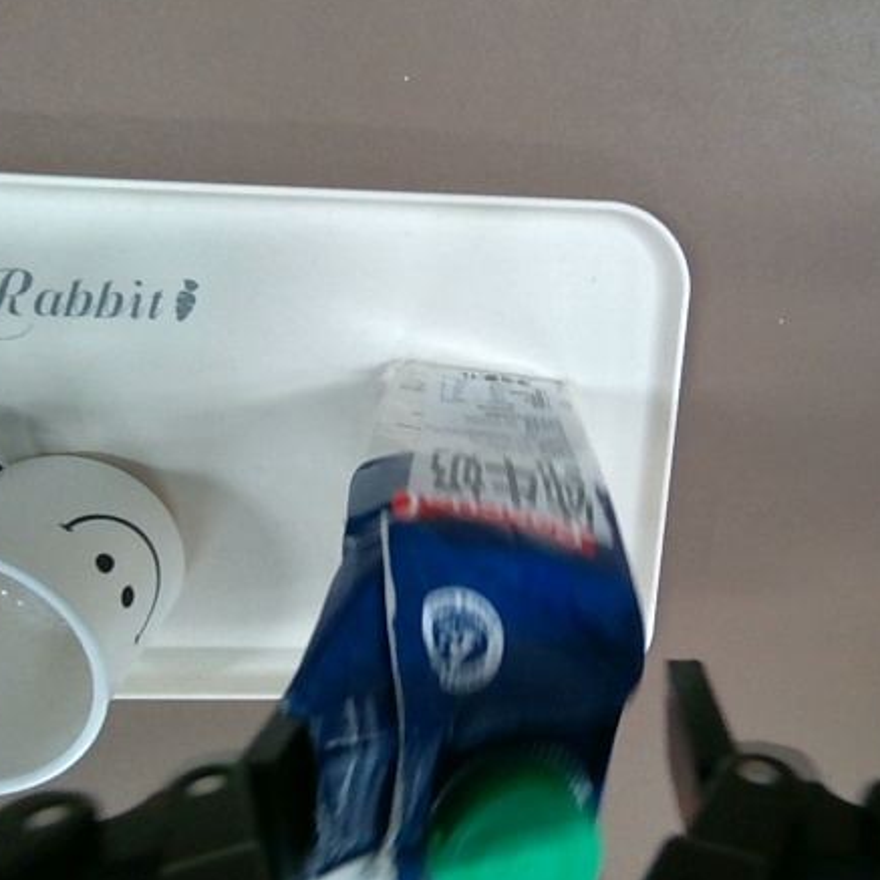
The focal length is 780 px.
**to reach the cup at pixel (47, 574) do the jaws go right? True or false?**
False

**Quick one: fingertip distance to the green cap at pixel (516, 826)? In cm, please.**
3.0

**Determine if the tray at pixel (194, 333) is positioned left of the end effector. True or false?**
True

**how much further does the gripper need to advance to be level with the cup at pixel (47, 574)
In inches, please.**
3.1

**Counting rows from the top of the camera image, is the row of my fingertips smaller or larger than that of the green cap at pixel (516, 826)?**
Smaller

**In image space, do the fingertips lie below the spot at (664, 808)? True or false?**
False

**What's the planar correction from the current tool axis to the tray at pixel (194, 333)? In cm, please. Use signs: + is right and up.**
(-12.8, 7.2)

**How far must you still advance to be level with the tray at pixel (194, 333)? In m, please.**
0.150

